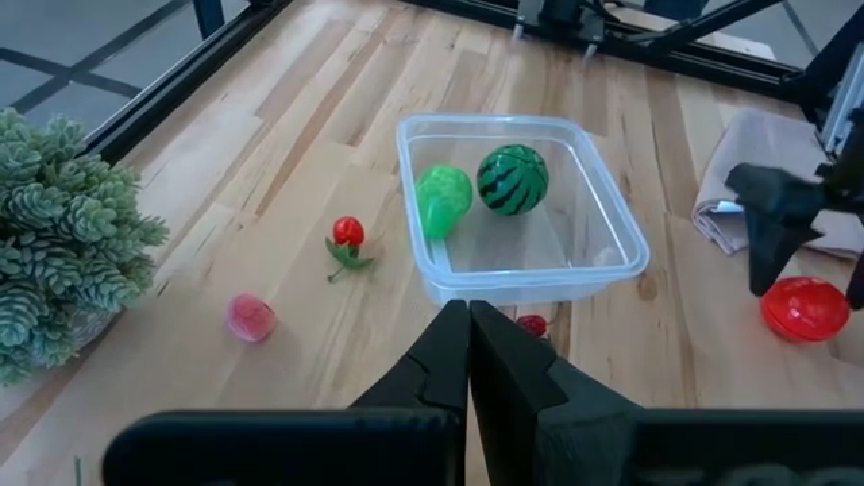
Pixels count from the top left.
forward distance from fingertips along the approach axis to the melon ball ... 10 in
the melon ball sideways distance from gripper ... 2 in right
